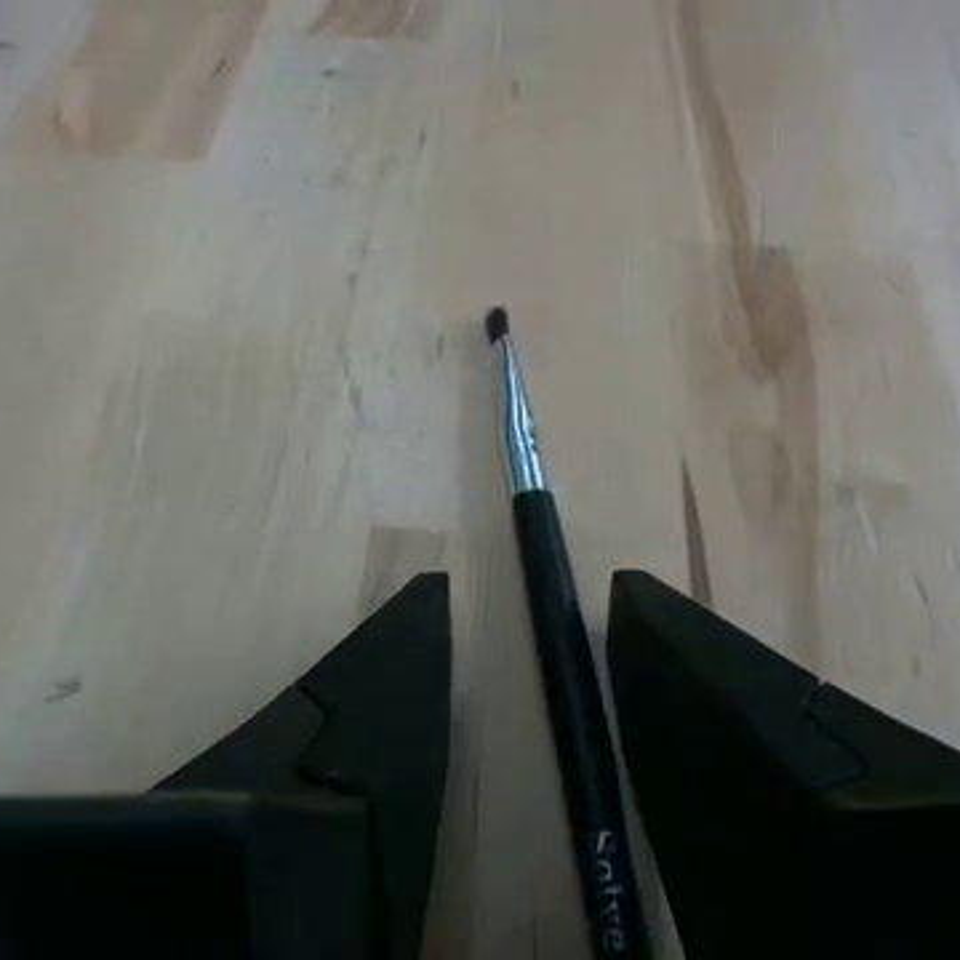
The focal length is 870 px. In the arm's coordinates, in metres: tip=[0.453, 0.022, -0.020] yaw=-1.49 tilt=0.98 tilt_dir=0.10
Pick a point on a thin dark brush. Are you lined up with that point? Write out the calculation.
Thin dark brush: pixel (537, 545)
Spot straight below the gripper: (549, 620)
Error right in the image: about -0.002 m
Error up in the image: about 0.006 m
Image right, in the arm's axes = (cos(yaw), sin(yaw)) = (cos(-1.49), sin(-1.49)) = (0.081, -0.997)
Image up, in the arm's axes = (-sin(yaw), cos(yaw)) = (0.997, 0.081)
Move = error right * image right + error up * image up = -0.002 * (0.081, -0.997) + 0.006 * (0.997, 0.081) = (0.006, 0.002) m
Target = tip + move = (0.453, 0.022) + (0.006, 0.002) = (0.459, 0.024) m
Length of the move = sqrt(0.006^2 + 0.002^2) = 0.006 m
Lined up (within 0.02 m)? 0.006 < 0.02, so yes
